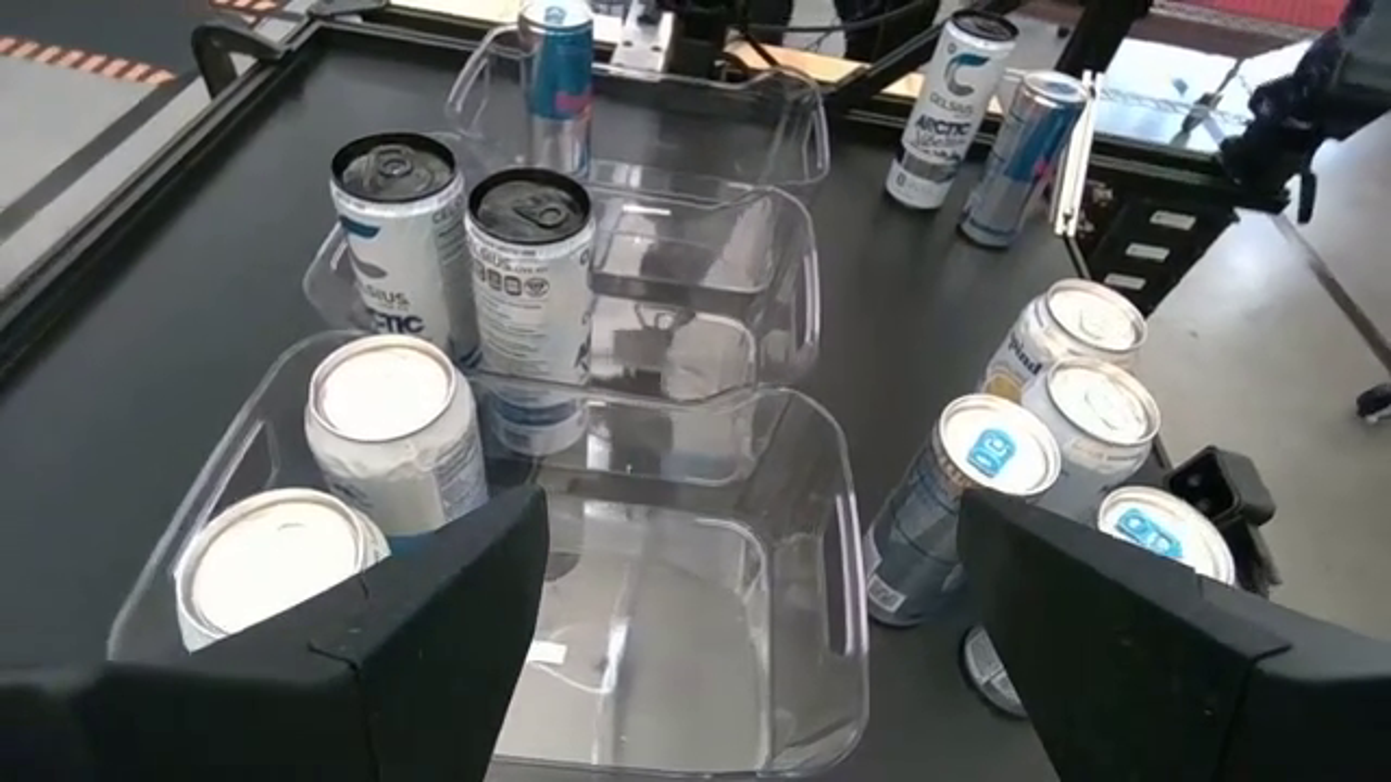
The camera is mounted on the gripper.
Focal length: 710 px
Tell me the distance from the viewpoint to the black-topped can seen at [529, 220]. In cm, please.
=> Roughly 30.0cm from the viewpoint.
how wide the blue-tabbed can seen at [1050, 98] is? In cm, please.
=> Around 5.0cm, I'd say.
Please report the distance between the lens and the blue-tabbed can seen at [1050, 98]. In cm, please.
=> Close to 52.7cm.
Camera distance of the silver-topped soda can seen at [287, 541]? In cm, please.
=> The silver-topped soda can seen at [287, 541] sits about 22.7cm away.
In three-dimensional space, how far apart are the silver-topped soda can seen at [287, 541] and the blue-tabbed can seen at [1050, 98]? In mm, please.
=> They're about 568mm apart.
